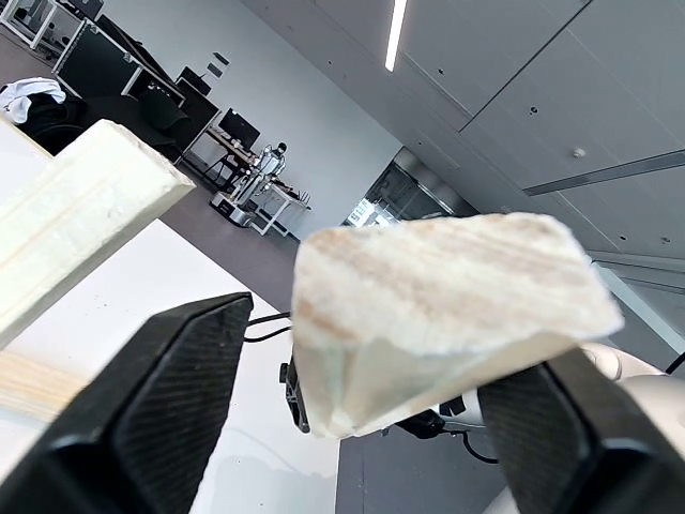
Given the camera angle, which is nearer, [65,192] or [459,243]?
[459,243]

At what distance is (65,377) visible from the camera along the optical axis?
29.3 centimetres

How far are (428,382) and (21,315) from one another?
15.8 centimetres

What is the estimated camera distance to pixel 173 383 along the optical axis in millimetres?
60

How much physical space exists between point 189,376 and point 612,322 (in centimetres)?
8.2

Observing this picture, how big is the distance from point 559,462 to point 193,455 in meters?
0.068

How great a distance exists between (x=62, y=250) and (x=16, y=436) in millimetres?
209

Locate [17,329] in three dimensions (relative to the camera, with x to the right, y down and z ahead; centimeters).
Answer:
(-13.9, 2.0, 13.4)

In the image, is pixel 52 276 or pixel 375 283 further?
pixel 52 276

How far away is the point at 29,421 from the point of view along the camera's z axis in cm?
24.5

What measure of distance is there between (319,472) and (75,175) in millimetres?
403

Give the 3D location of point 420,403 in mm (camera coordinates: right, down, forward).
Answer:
(17, 30, 78)

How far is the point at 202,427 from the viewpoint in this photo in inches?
2.78

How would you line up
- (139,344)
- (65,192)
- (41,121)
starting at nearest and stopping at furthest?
(139,344), (65,192), (41,121)

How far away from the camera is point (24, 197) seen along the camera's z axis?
126 millimetres

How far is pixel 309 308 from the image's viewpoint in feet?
0.247

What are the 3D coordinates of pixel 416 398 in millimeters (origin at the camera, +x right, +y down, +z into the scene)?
(16, 28, 77)

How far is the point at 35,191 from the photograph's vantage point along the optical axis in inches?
4.96

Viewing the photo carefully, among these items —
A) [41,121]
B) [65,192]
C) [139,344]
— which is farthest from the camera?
[41,121]

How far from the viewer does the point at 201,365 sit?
2.78 inches

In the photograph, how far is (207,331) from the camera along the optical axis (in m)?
0.074

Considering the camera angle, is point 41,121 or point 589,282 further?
point 41,121
